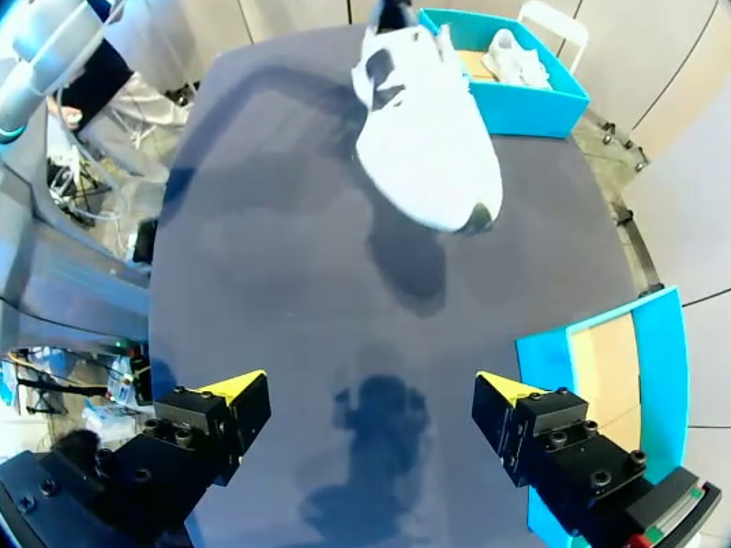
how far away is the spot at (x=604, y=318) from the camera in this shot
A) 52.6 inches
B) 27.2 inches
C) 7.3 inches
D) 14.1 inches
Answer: D
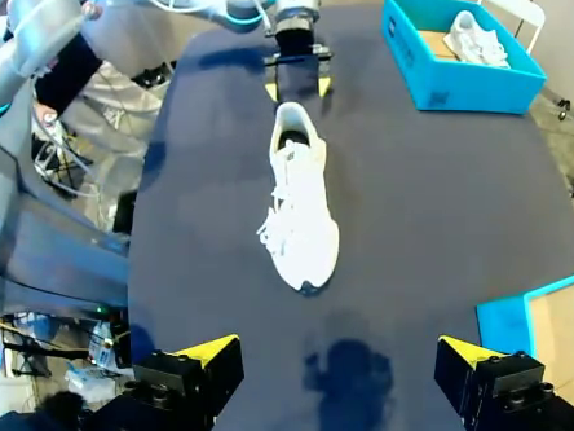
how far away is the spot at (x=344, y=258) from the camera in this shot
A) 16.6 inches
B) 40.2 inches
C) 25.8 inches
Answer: A
